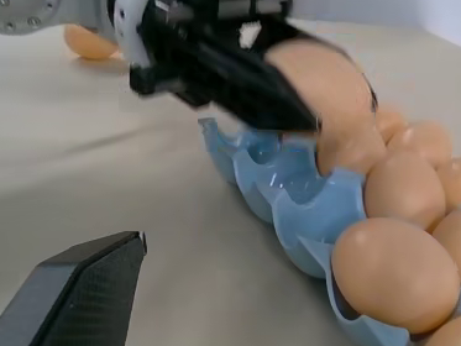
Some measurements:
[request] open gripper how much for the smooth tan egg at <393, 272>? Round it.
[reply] ~5 cm.
